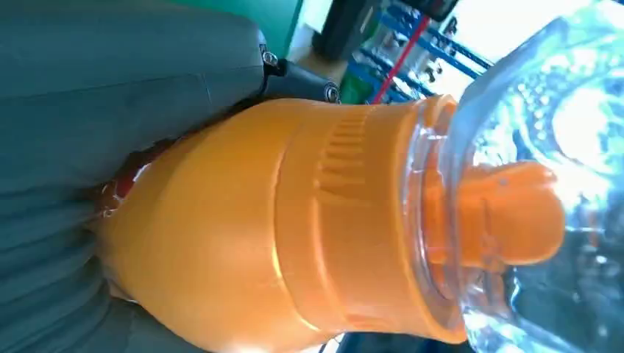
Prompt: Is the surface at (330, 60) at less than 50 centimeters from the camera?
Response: No.

